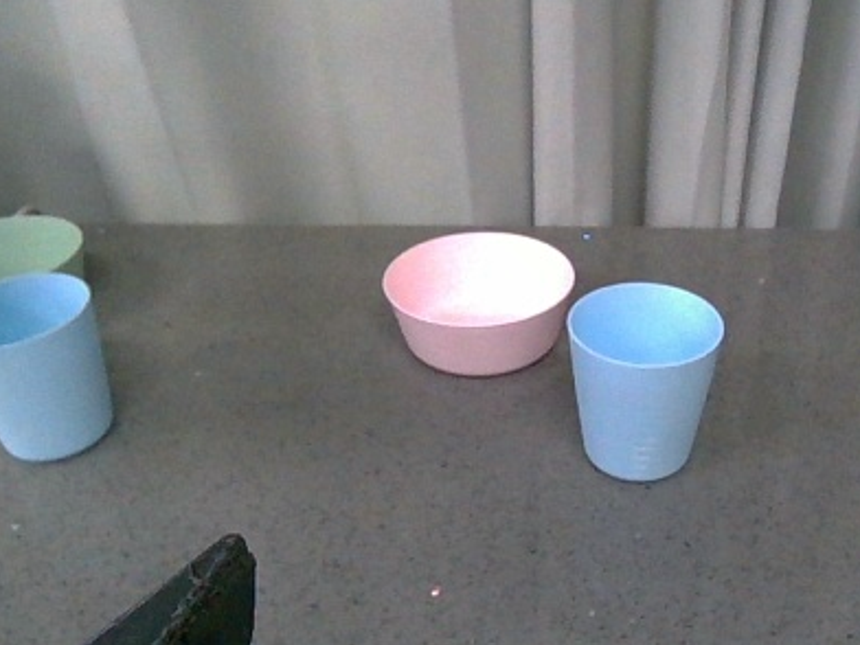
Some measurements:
How far left or right should I steer the arm to line up with the cup at pixel (643,338)?
right: 47 mm
What advance is still needed to bring the fingertips level with the cup at pixel (643,338)?
341 mm
